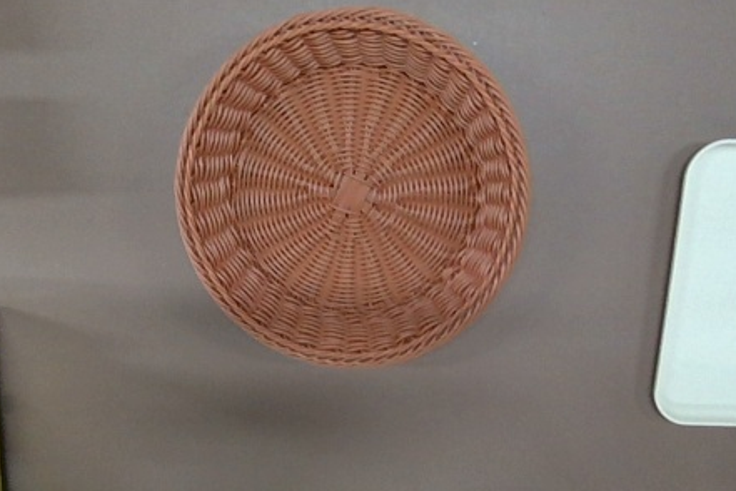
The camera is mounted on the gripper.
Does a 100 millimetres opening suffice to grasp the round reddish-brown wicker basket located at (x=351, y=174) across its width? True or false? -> False
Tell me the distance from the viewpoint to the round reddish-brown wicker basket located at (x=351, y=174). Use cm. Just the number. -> 57.3
